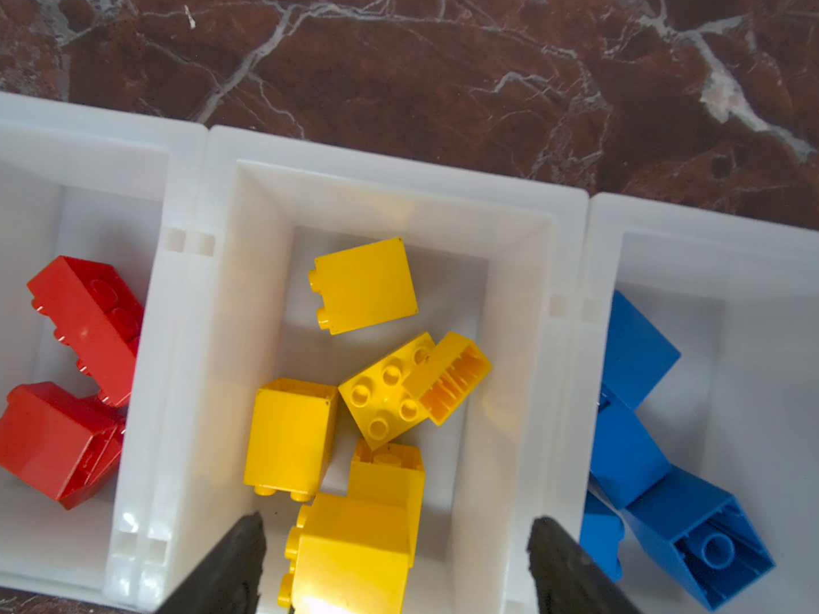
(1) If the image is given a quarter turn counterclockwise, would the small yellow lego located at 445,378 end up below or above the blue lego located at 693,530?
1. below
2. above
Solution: 1
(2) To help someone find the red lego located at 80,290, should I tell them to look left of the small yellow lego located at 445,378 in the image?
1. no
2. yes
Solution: 2
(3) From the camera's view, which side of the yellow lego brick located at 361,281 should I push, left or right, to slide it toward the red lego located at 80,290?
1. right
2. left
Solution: 1
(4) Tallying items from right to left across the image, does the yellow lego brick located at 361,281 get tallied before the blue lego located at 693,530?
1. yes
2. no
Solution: 2
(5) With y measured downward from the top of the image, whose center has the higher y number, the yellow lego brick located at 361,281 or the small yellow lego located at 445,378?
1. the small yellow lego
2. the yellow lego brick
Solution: 1
